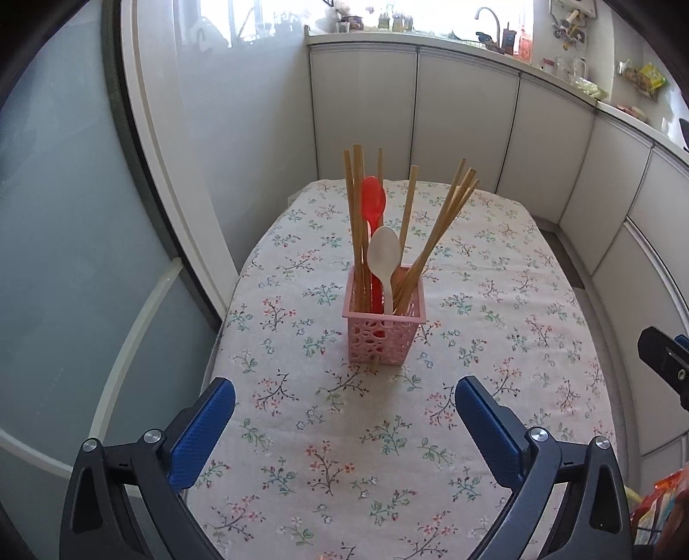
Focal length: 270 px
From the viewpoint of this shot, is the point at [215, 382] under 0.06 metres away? no
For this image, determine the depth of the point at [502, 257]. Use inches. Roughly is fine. 18
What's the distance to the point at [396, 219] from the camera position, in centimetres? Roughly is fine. 51
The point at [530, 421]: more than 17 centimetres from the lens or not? yes
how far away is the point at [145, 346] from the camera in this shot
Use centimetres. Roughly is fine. 22
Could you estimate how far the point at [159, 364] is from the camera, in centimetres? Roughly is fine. 25
